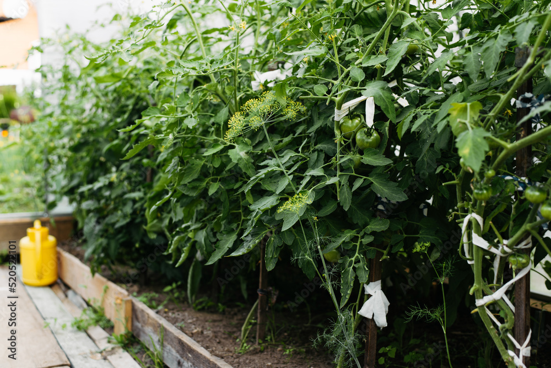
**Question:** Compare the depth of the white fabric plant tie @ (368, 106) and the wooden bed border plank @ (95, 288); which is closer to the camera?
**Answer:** the white fabric plant tie

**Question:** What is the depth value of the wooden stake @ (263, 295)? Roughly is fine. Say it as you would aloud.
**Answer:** one hundred fifty-eight centimetres

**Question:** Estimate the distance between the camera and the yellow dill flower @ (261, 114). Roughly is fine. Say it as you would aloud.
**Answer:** one hundred thirty-three centimetres

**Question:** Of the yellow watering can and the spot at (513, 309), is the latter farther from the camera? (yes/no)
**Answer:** no

